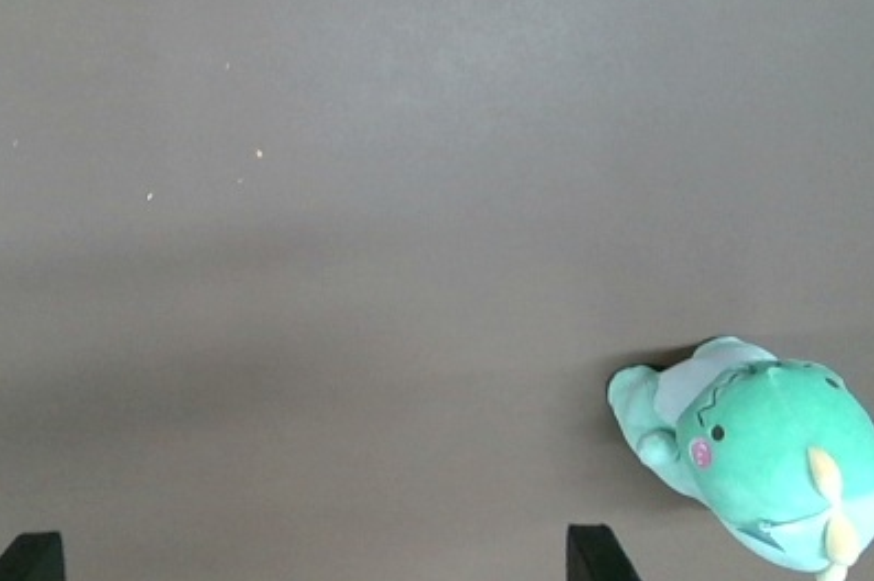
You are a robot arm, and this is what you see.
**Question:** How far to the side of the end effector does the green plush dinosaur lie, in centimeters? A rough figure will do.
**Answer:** right by 21

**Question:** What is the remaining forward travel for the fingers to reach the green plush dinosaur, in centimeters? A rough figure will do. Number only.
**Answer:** 27

